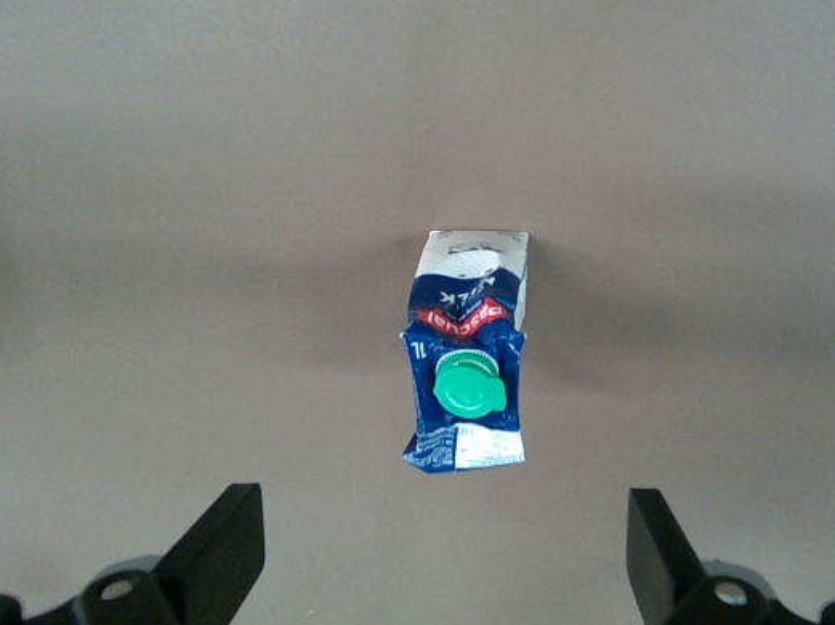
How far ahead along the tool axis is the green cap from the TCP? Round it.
Close to 5 in.

